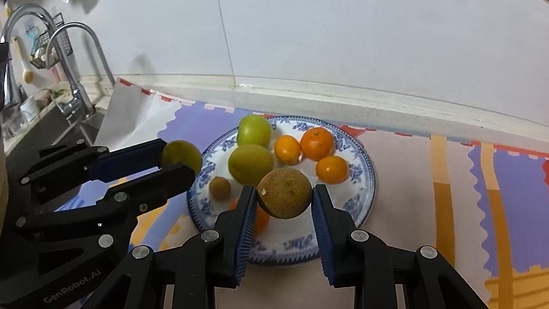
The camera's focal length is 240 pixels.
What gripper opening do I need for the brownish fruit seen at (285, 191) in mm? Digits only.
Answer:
25
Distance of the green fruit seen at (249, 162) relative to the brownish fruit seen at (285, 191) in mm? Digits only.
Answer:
145
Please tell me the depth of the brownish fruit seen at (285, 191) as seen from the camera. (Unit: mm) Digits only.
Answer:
107
